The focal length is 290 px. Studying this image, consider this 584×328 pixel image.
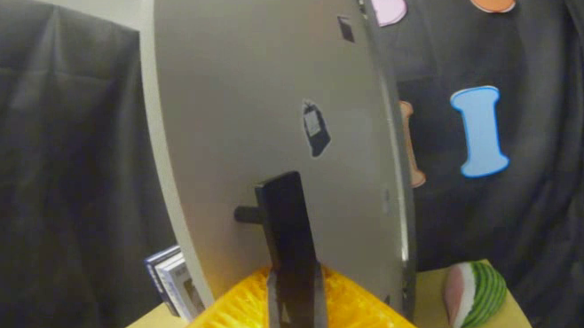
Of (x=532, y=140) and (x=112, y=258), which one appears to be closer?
(x=532, y=140)

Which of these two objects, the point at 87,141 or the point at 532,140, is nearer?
the point at 532,140

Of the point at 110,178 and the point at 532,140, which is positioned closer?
the point at 532,140

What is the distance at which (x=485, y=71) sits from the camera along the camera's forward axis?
646 mm

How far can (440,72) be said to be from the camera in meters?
0.704

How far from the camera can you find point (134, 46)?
3.380 feet

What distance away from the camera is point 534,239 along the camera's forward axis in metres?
0.673

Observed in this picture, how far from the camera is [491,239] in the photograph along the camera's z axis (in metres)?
0.726

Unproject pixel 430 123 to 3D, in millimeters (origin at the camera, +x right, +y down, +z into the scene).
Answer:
(390, -127, 746)

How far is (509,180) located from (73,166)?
1409 mm

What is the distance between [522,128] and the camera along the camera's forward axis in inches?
24.95

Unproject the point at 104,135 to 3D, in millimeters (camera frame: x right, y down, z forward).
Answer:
(-705, -114, 925)

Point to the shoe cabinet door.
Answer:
[258,67]

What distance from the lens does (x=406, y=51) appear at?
73.1 cm

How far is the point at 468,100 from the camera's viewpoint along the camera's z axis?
68.5 cm

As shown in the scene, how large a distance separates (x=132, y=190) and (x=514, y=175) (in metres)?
1.299

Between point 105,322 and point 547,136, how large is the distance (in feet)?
5.352

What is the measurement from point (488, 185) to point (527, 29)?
0.560 metres
